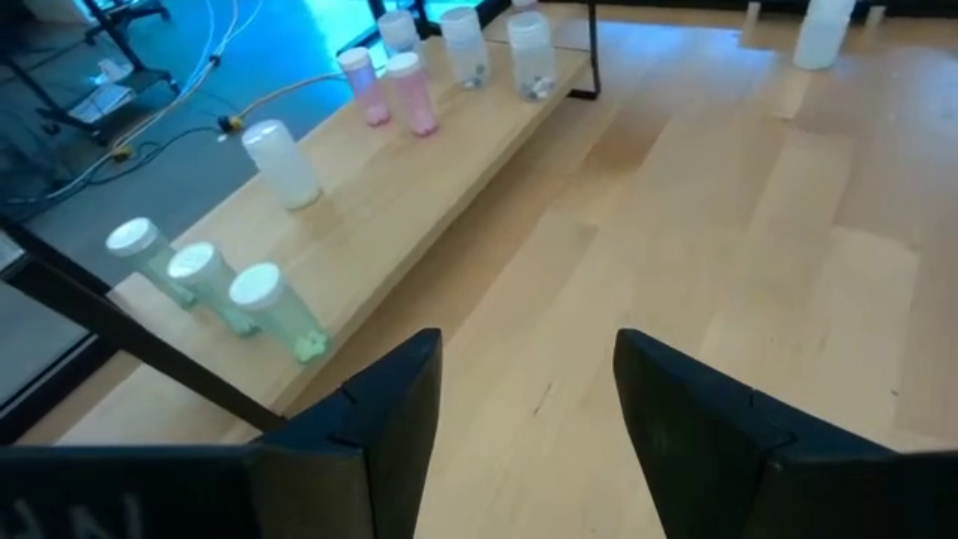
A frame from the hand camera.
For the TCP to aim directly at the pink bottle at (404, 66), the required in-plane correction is 0.070 meters left and 0.078 meters up.
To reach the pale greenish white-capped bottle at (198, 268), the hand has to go left.
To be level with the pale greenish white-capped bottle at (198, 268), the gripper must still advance 0.149 meters.
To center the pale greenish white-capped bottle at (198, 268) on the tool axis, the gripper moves 0.165 meters left and 0.031 meters down.
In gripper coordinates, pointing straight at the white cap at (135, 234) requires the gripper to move down.
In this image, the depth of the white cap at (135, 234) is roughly 0.294 meters.
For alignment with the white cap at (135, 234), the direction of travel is left.
